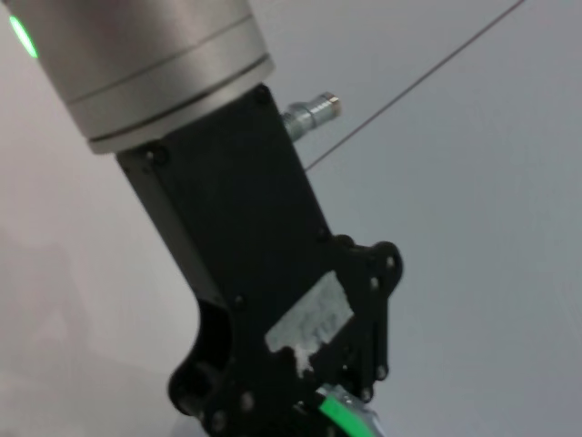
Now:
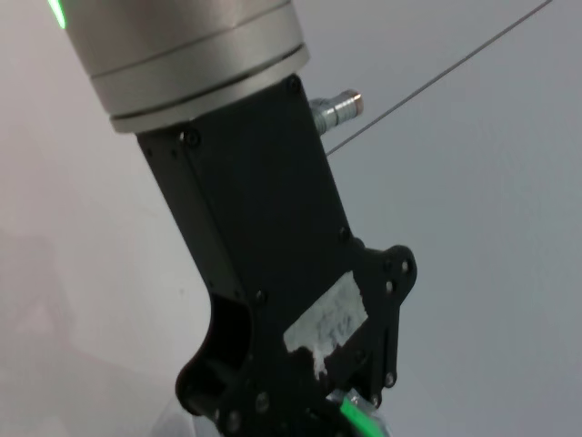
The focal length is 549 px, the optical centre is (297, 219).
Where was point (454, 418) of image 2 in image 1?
[468, 402]
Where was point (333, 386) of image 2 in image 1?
[320, 381]
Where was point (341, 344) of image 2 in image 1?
[326, 341]
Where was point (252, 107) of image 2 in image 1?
[222, 120]
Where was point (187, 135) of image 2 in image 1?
[155, 153]
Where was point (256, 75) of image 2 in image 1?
[220, 90]
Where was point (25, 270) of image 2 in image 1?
[40, 280]
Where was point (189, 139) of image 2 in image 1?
[157, 157]
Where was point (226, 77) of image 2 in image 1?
[190, 95]
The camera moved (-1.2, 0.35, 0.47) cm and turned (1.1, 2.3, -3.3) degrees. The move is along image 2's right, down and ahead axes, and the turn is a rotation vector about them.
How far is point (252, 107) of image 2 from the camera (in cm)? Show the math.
In image 1: (222, 120)
Lens distortion: small
Without the rotation = (222, 120) rotated by (-1.1, -2.3, 3.3) degrees = (205, 125)
Disparity in x = 205 − 252 = -47 px
Pixels from centre = 205 − 297 = -92 px
Depth = (focal length × move right − pixels from centre × move ahead) ÷ disparity = (549 × (-1.2) − (-92) × 0.47) ÷ (-47) = (-658.8 − (-43.24)) ÷ (-47) = -615.56 ÷ (-47) = 13.1 cm
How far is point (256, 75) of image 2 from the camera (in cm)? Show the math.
In image 1: (220, 90)
Lens distortion: small
Without the rotation = (220, 90) rotated by (-1.1, -2.3, 3.3) degrees = (205, 95)
Disparity in x = 205 − 256 = -51 px
Pixels from centre = 205 − 297 = -92 px
Depth = (focal length × move right − pixels from centre × move ahead) ÷ disparity = (549 × (-1.2) − (-92) × 0.47) ÷ (-51) = (-658.8 − (-43.24)) ÷ (-51) = -615.56 ÷ (-51) = 12.1 cm
